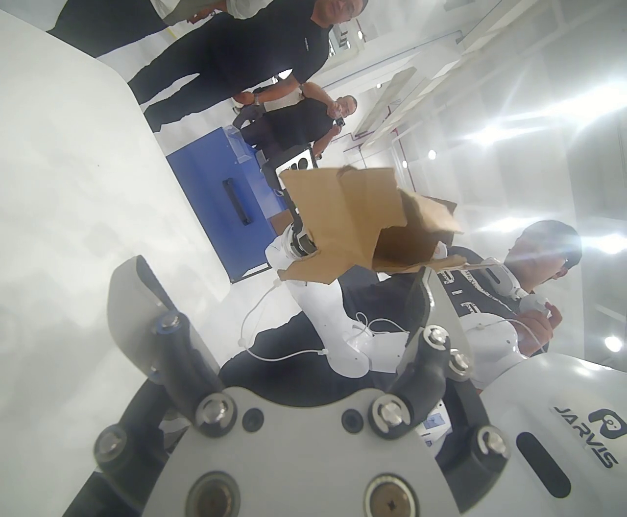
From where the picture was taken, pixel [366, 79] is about 498 cm away.
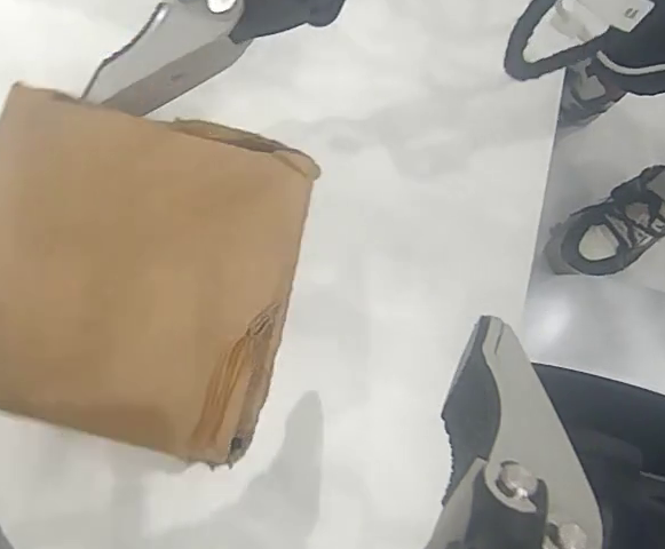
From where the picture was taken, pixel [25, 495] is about 17 cm away.
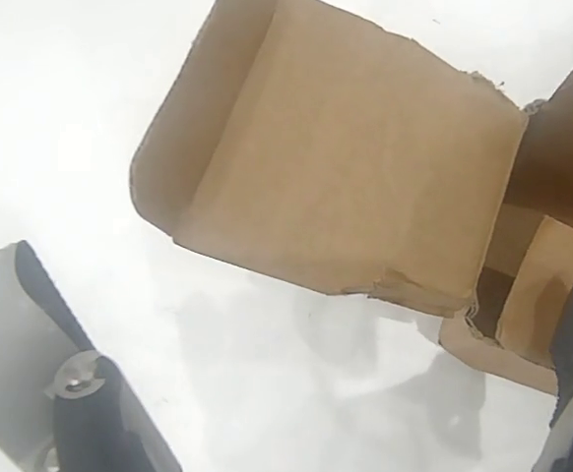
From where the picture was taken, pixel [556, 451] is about 7 cm away.
